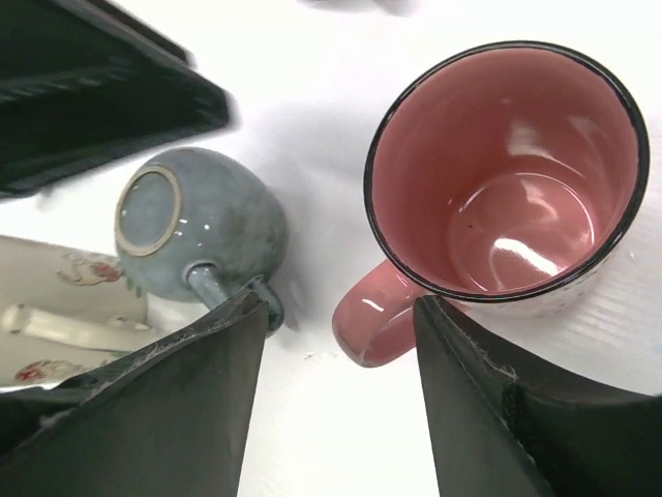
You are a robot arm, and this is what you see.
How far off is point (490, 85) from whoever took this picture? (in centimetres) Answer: 15.6 centimetres.
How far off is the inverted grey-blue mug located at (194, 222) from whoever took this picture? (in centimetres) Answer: 24.2 centimetres.
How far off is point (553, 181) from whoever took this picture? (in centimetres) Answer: 18.5 centimetres.
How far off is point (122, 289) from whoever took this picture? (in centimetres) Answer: 35.0 centimetres.
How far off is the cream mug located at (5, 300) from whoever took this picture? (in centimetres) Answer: 27.3 centimetres.
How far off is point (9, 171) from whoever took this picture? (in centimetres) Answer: 13.1 centimetres.
